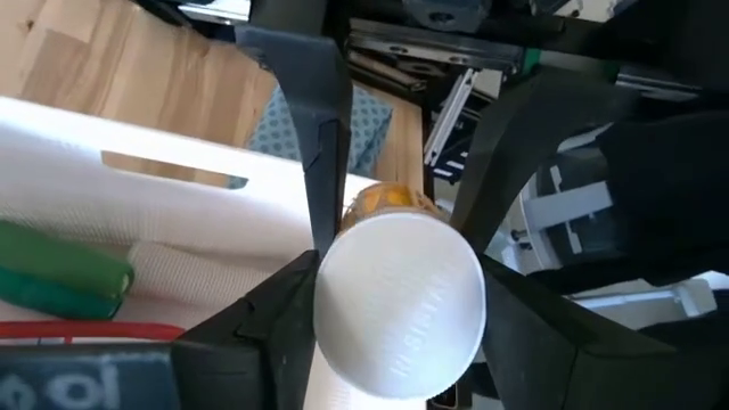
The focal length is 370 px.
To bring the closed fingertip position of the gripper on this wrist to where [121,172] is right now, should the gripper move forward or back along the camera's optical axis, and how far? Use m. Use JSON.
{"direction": "forward", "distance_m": 0.111}

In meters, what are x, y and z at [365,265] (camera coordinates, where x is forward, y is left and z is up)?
(0.094, 0.000, -0.015)

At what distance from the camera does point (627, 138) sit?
102.2 centimetres

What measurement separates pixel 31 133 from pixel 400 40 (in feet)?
0.631

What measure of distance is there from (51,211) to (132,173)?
0.098 metres

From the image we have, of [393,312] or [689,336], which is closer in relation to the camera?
[393,312]

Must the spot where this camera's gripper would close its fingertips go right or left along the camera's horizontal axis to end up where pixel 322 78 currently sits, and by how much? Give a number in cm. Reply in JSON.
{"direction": "left", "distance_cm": 2.3}

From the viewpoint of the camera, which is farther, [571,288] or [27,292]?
[571,288]

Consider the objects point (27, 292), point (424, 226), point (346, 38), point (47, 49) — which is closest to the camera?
point (424, 226)

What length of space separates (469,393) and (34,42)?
0.605 metres

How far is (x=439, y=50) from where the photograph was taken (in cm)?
12.0

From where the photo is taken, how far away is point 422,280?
93 mm

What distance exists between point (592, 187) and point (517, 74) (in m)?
1.178

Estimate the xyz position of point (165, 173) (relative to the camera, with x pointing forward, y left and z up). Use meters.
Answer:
(0.237, 0.130, 0.022)

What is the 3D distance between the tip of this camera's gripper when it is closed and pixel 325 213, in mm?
33

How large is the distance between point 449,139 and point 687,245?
70.6cm

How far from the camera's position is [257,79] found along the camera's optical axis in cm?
48.3

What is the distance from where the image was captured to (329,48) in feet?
0.332

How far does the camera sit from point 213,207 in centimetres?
27.1

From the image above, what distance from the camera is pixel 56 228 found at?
11.39 inches

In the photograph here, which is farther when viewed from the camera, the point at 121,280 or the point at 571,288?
the point at 571,288

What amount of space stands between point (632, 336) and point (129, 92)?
478 mm

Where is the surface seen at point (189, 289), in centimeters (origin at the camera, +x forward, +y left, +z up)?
(33.2, 16.0, -7.4)

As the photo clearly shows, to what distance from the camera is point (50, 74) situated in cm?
36.7

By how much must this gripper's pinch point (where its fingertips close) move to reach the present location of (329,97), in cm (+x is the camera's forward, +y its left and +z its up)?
(0.3, 2.2, 5.3)

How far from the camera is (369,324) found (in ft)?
0.310

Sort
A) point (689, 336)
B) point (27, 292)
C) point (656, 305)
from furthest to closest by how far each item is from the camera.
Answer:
point (656, 305) → point (689, 336) → point (27, 292)
